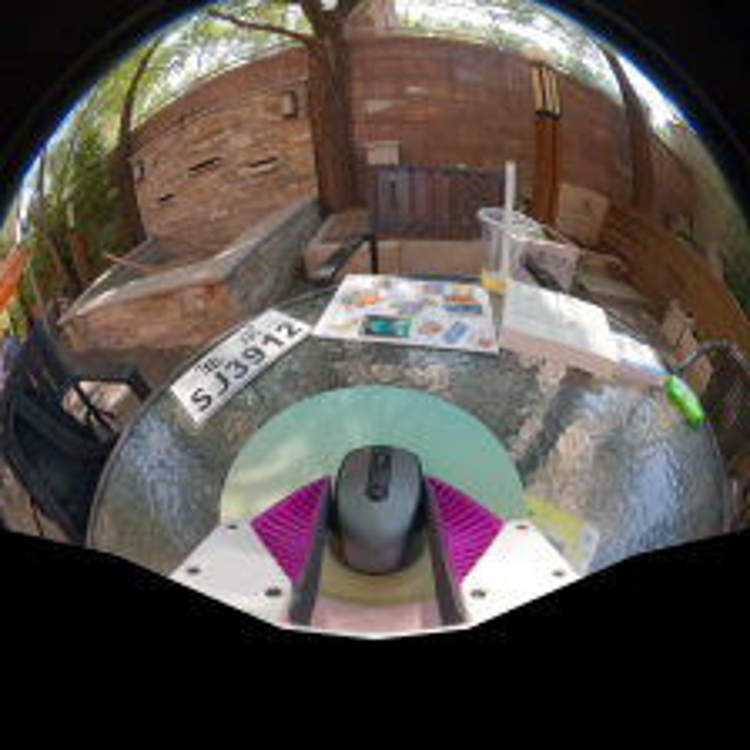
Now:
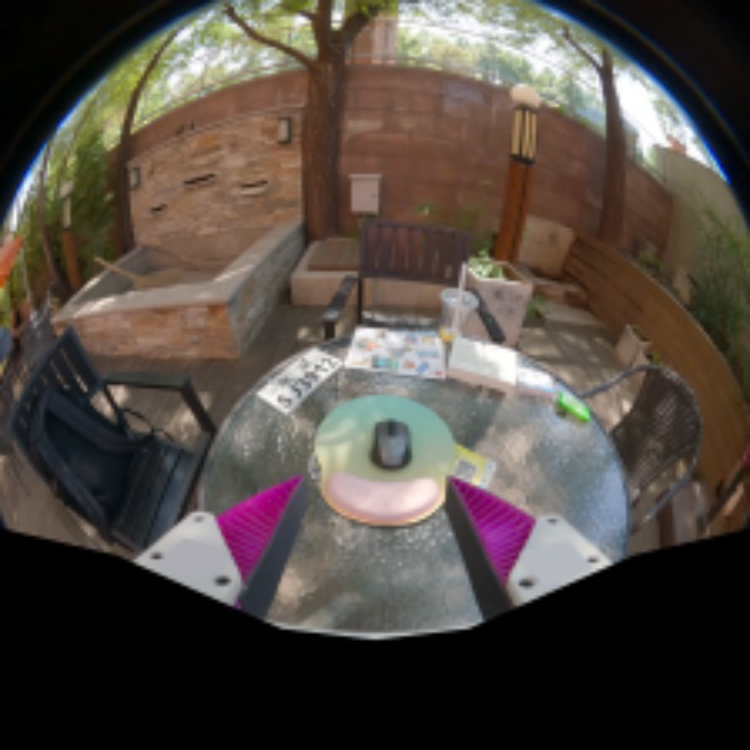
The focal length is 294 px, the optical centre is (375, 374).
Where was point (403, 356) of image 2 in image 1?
[420, 314]
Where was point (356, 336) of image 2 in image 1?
[343, 287]
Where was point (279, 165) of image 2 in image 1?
[287, 140]
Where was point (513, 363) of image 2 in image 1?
[604, 324]
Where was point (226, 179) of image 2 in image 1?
[232, 160]
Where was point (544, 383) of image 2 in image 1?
[648, 360]
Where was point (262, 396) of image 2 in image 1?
[174, 392]
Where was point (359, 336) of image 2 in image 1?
[348, 287]
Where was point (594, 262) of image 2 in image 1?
[631, 232]
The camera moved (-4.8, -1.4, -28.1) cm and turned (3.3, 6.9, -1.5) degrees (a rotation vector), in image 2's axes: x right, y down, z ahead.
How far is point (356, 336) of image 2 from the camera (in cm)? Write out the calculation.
Match in image 1: (343, 287)
Lens distortion: small
Corrected for the turn = (343, 287) rotated by (-3.3, -6.9, 1.5) degrees = (309, 302)
Disparity in x = 309 - 356 = -47 px
Pixels from centre = 309 - 375 = -66 px
Depth = (focal length * move right - pixels from centre * move ahead) / disparity = (294 * (-4.8) - (-66) * (-28.1)) / (-47) = (-1411.2 - 1854.6) / (-47) = -3265.8 / (-47) = 69.5 cm
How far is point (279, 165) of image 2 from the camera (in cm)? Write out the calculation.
Match in image 1: (287, 140)
Lens distortion: too large to triangulate
Depth ≈ 236.5 cm
